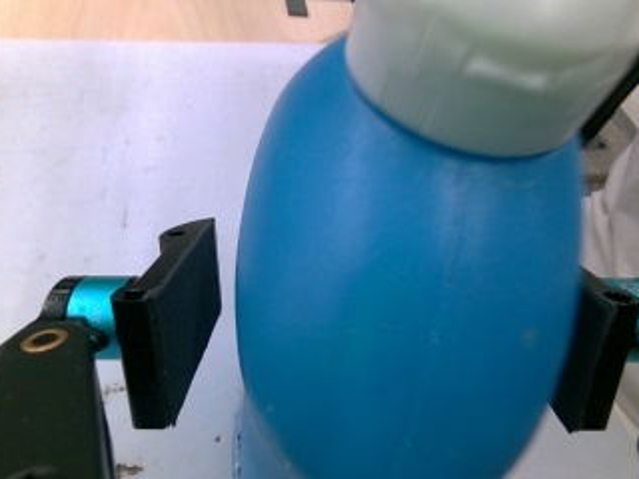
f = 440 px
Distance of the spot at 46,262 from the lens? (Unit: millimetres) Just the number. 221
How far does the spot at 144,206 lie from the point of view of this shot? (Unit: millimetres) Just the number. 251
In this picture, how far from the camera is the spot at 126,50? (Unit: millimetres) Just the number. 333
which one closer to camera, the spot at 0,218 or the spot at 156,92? spot at 0,218
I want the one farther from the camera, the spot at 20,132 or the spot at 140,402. spot at 20,132
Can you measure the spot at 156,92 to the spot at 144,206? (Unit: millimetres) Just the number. 106
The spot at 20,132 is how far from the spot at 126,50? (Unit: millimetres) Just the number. 109
